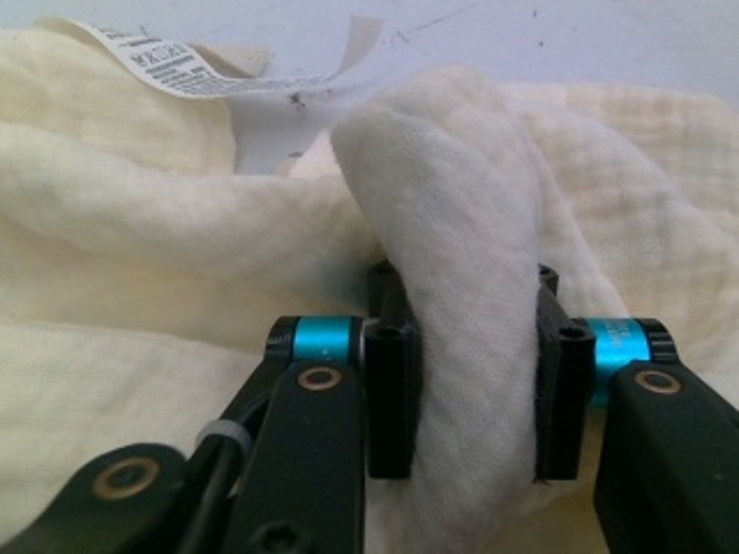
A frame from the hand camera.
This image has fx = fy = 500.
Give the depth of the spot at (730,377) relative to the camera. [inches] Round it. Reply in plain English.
Relative to the camera, the spot at (730,377) sits at a depth of 3 in.
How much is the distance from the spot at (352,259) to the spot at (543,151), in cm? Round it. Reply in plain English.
The Euclidean distance from the spot at (352,259) to the spot at (543,151) measures 5 cm.
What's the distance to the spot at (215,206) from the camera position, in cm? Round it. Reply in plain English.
The spot at (215,206) appears at a camera distance of 10 cm.
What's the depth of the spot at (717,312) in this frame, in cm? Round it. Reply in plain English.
The range from the camera to the spot at (717,312) is 10 cm.
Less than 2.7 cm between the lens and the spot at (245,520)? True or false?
False
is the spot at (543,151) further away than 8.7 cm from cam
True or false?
True
